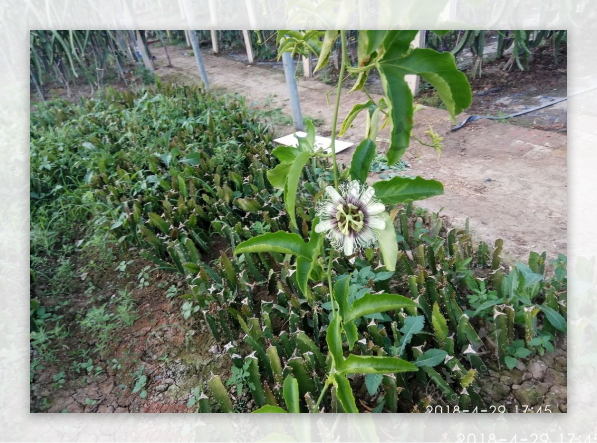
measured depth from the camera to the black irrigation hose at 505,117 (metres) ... 3.06
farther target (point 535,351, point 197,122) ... point 197,122
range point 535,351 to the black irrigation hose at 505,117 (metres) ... 1.27
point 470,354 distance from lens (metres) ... 2.39
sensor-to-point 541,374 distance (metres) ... 2.35
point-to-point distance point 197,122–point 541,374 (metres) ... 2.83
